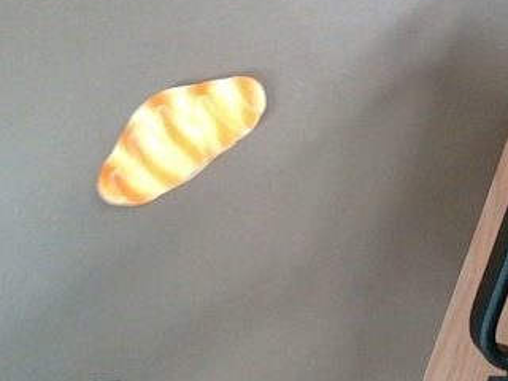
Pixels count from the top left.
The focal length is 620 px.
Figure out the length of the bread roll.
Somewhere around 142 mm.

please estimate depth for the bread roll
Roughly 450 mm.

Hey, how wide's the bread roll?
Around 66 mm across.

